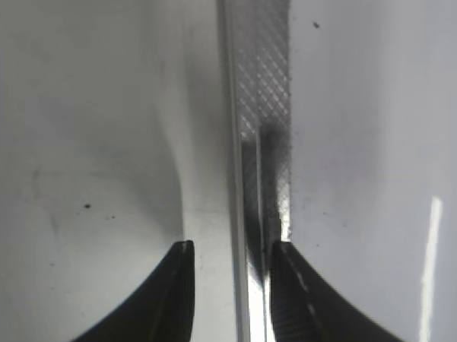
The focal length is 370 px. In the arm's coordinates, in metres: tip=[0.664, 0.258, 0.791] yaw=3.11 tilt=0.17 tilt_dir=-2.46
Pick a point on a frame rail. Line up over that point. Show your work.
Frame rail: pixel (261, 113)
Going straight down, the gripper lands at: (225, 271)
Gap right in the picture ≈ 0.010 m
Gap up in the picture ≈ 0.053 m
Picture right, in the arm's axes = (cos(yaw), sin(yaw)) = (cos(3.11), sin(3.11)) = (-1.000, 0.032)
Picture up, in the arm's axes = (-sin(yaw), cos(yaw)) = (-0.032, -1.000)
Move = gap right × picture right + gap up × picture up = 0.010 × (-1.000, 0.032) + 0.053 × (-0.032, -1.000) = (-0.012, -0.053) m
Target = tip + move = (0.664, 0.258) + (-0.012, -0.053) = (0.652, 0.205) m
Distance to move = √((-0.012)² + (-0.053)²) = 0.054 m
Lined up before moving (within 0.02 m)? 0.054 ≥ 0.02, so no
